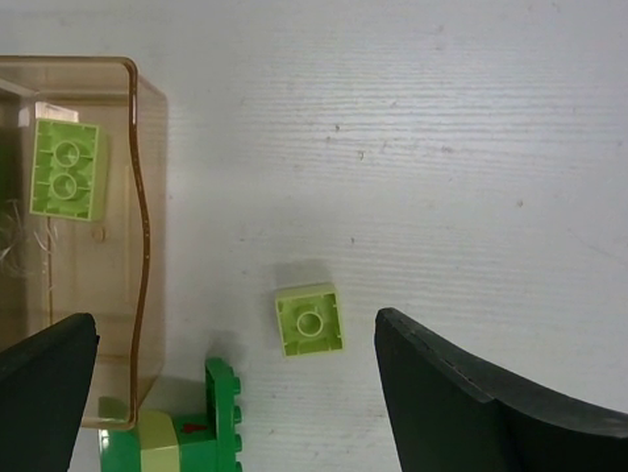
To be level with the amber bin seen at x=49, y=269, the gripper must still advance 9.9 centimetres.
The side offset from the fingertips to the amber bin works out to 10.8 centimetres left.
